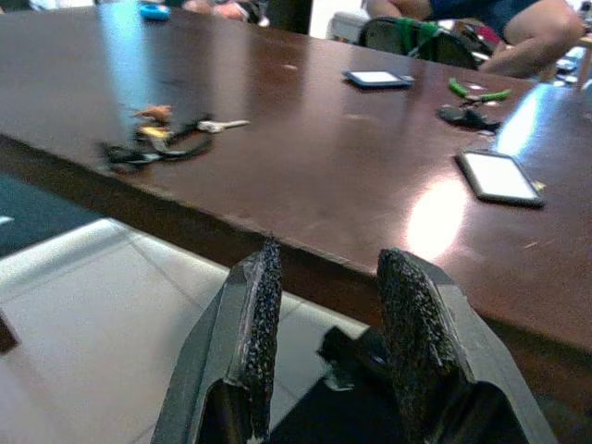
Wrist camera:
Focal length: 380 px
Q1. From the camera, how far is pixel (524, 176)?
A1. It's about 32.0cm away.

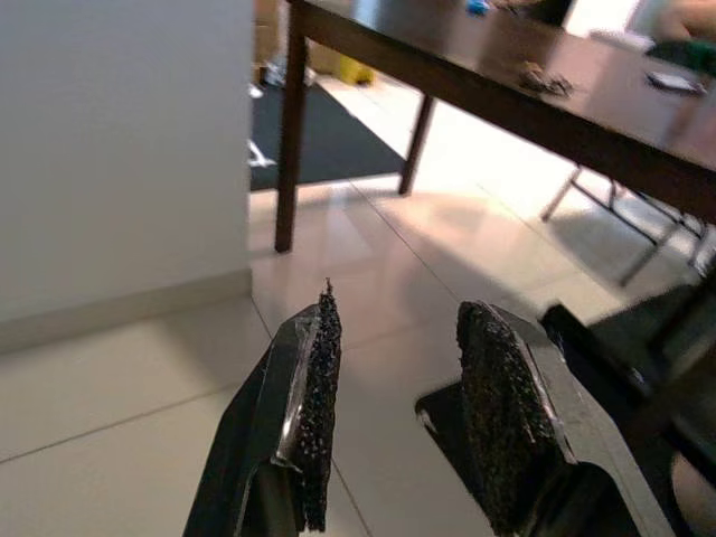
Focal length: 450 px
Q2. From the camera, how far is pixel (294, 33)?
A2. It's about 93.8cm away.

